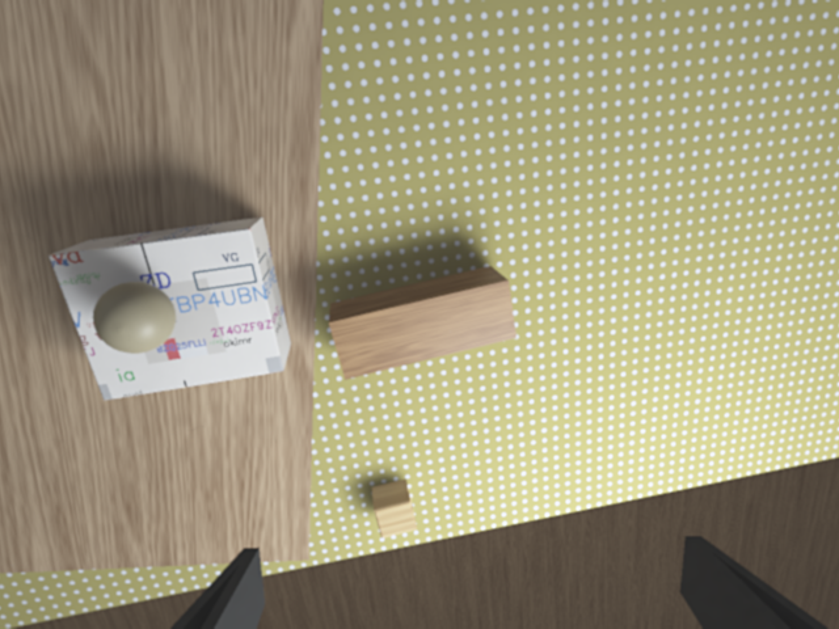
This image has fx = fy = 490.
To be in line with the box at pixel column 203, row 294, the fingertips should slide 148 millimetres to the left.
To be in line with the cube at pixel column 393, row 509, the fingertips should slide 31 millimetres to the left.
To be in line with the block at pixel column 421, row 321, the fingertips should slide 8 millimetres to the left.
